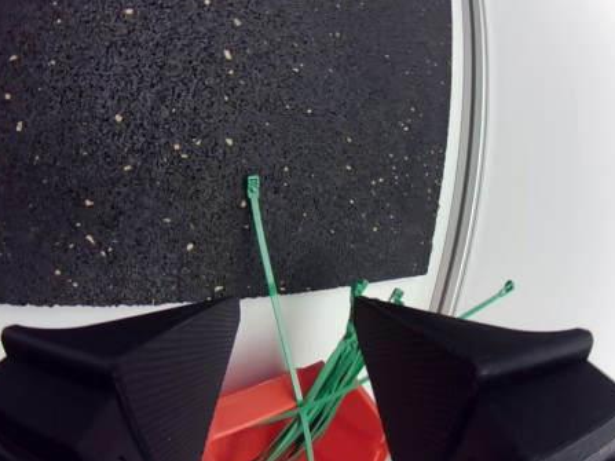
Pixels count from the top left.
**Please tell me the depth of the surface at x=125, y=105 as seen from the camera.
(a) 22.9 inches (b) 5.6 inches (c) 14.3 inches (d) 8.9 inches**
(b)

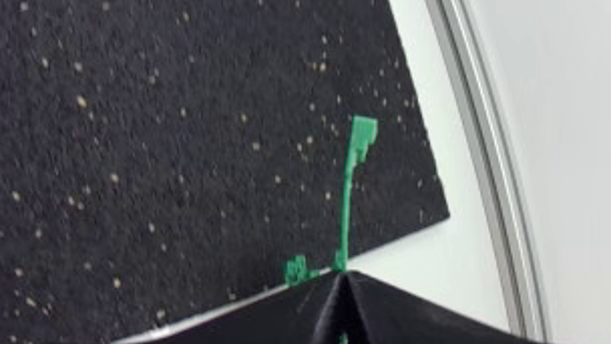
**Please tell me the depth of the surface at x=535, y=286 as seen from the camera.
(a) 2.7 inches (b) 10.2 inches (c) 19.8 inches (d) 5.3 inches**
(c)

